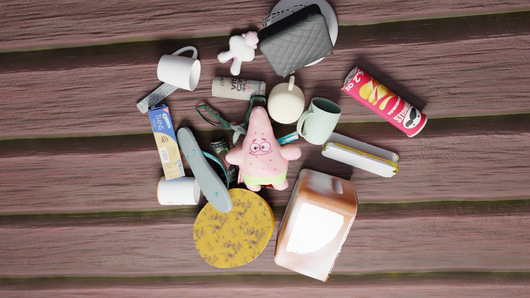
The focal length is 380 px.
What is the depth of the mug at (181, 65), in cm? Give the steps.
Opposite edges: (189, 46), (189, 90)
Actual span across the view ≈ 11.5 cm
Span in pixels = 90 - 46 = 44 px
Depth = focal length × actual span / span in pixels = 380 × 11.5 / 44 = 99.3 cm
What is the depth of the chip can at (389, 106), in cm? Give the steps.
Opposite edges: (346, 76), (422, 129)
Actual span across the view ≈ 23.5 cm
Span in pixels = √((422 - 346)² + (129 - 76)²) = 93 px
Depth = focal length × actual span / span in pixels = 380 × 23.5 / 93 = 96.0 cm
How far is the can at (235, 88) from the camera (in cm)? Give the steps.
Opposite edges: (211, 86), (265, 92)
Actual span across the view ≈ 14.1 cm
Span in pixels = √((265 - 211)² + (92 - 86)²) = 54 px
Depth = focal length × actual span / span in pixels = 380 × 14.1 / 54 = 99.2 cm
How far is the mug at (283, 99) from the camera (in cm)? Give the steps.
Opposite edges: (290, 76), (290, 123)
Actual span across the view ≈ 12.1 cm
Span in pixels = 123 - 76 = 47 px
Depth = focal length × actual span / span in pixels = 380 × 12.1 / 47 = 97.8 cm
